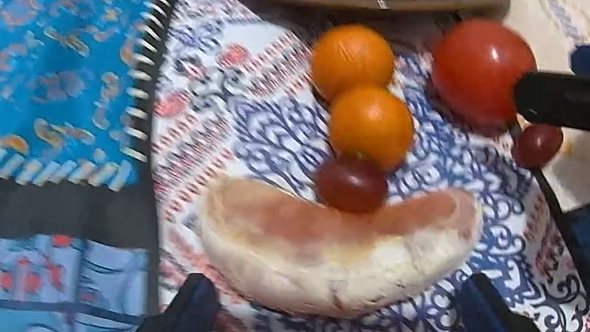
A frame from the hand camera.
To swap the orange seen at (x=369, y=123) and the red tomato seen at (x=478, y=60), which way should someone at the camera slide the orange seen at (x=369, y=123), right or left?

Right.

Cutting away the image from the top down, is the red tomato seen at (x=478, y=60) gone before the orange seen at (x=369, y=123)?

Yes.

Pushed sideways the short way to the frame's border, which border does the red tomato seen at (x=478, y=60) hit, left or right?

Right.

